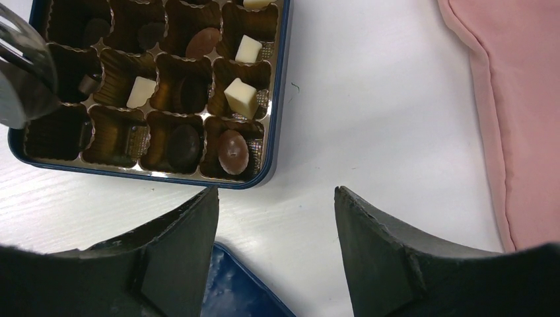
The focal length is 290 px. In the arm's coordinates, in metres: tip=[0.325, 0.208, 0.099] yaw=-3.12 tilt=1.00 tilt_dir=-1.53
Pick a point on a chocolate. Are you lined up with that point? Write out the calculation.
Chocolate: pixel (232, 144)
Where the gripper would land if lowered straight down: (279, 191)
Gap right in the picture ≈ -0.037 m
Gap up in the picture ≈ 0.036 m
Picture right, in the arm's axes = (cos(yaw), sin(yaw)) = (cos(-3.12), sin(-3.12)) = (-1.000, -0.022)
Picture up, in the arm's axes = (-sin(yaw), cos(yaw)) = (0.022, -1.000)
Move = gap right * picture right + gap up * picture up = -0.037 * (-1.000, -0.022) + 0.036 * (0.022, -1.000) = (0.038, -0.035) m
New position = tip + move = (0.325, 0.208) + (0.038, -0.035) = (0.363, 0.173) m
Distance to move = sqrt(0.038^2 + (-0.035)^2) = 0.052 m
Lined up (within 0.02 m)? 0.052 >= 0.02, so no
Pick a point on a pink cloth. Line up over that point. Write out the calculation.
Pink cloth: pixel (508, 29)
Where the gripper would land if lowered straight down: (279, 191)
Gap right in the picture ≈ 0.185 m
Gap up in the picture ≈ 0.131 m
Picture right, in the arm's axes = (cos(yaw), sin(yaw)) = (cos(-3.12), sin(-3.12)) = (-1.000, -0.022)
Picture up, in the arm's axes = (-sin(yaw), cos(yaw)) = (0.022, -1.000)
Move = gap right * picture right + gap up * picture up = 0.185 * (-1.000, -0.022) + 0.131 * (0.022, -1.000) = (-0.182, -0.135) m
New position = tip + move = (0.325, 0.208) + (-0.182, -0.135) = (0.143, 0.073) m
Distance to move = sqrt((-0.182)^2 + (-0.135)^2) = 0.227 m
Lined up already (within 0.02 m)? 0.227 >= 0.02, so no
